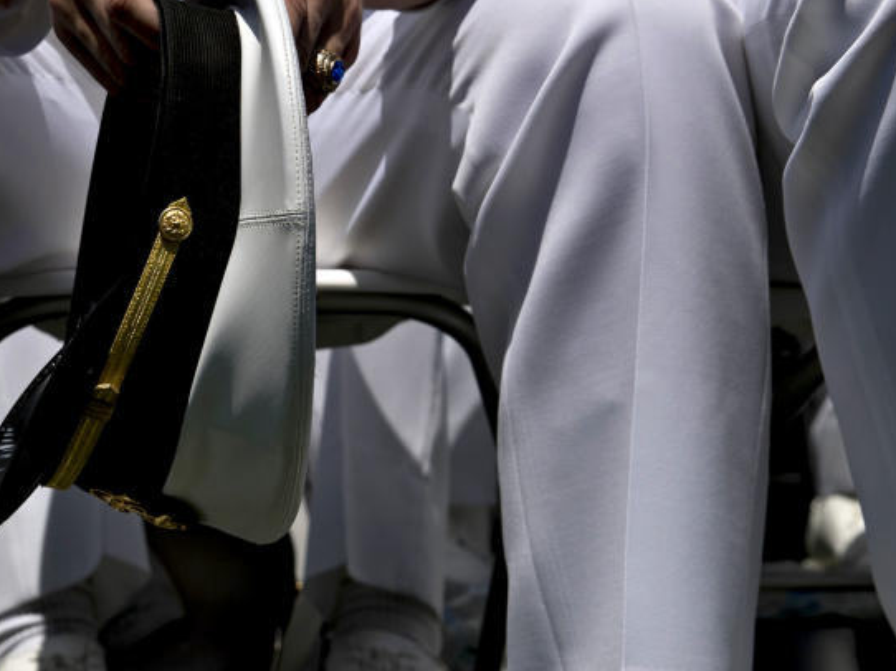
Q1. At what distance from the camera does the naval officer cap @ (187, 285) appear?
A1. Approx. 1.25 metres.

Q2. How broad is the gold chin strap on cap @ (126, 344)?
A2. Approx. 0.01 metres.

